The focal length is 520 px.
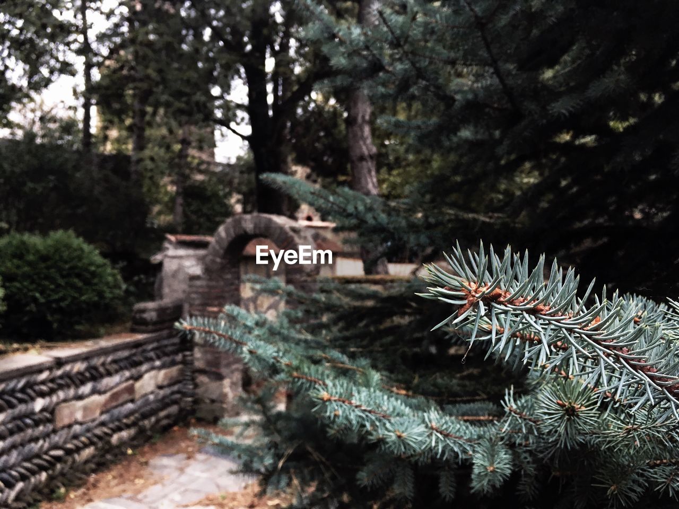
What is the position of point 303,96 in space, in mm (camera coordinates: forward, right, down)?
(6668, -470, -2041)

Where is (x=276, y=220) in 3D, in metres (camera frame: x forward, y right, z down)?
(4.00, -0.49, -0.26)

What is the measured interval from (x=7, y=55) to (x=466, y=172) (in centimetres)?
544

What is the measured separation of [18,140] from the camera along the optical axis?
6516 mm

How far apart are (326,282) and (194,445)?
122 inches

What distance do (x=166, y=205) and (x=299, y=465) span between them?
762cm

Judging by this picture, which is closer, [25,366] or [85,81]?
[25,366]

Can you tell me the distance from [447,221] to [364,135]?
4.21 meters

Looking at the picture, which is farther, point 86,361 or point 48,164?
point 48,164

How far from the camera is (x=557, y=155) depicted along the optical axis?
1.16 metres

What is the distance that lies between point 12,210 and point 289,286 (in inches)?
225

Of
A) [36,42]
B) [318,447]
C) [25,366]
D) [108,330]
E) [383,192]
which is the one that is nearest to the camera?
[318,447]

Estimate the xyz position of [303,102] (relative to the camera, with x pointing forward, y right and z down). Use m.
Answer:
(7.04, -0.49, -2.08)

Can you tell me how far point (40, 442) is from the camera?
10.2ft

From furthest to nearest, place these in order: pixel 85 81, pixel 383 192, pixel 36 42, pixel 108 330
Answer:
pixel 383 192 > pixel 85 81 > pixel 36 42 > pixel 108 330

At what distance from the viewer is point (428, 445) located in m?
0.74

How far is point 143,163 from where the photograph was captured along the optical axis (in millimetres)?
7238

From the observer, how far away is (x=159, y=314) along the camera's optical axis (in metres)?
4.31

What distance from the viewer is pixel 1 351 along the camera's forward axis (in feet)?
10.6

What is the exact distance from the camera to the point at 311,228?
3789mm

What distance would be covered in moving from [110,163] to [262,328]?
714 cm

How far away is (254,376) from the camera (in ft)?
4.19

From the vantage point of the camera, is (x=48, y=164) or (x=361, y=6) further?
(x=48, y=164)
